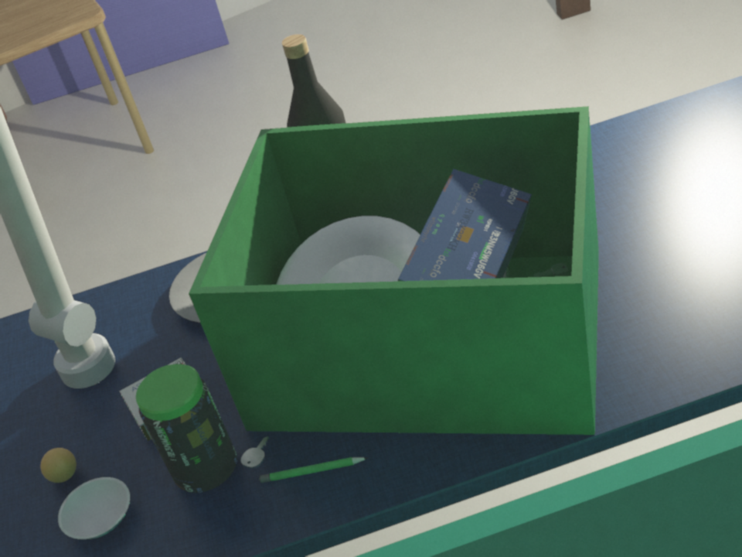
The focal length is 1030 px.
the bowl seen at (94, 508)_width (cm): 8.0
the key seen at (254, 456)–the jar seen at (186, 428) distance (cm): 12.0
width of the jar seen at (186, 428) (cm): 7.3
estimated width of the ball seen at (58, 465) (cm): 3.8
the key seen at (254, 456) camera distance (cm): 117.1
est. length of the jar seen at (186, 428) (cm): 14.8
